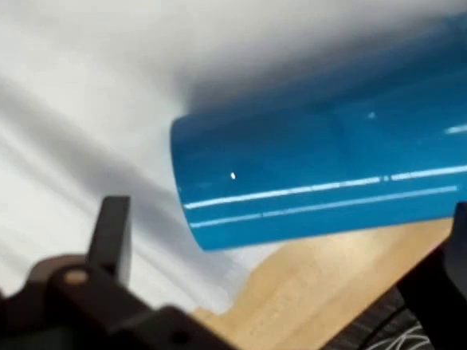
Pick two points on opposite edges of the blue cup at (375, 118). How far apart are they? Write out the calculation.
Physical span ≈ 7.1 cm
Endpoints: (361, 57), (400, 222)
Apparent span = √((400 - 361)² + (222 - 57)²) = 170 px
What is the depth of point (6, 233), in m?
0.33
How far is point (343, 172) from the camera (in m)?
0.23
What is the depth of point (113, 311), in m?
0.10
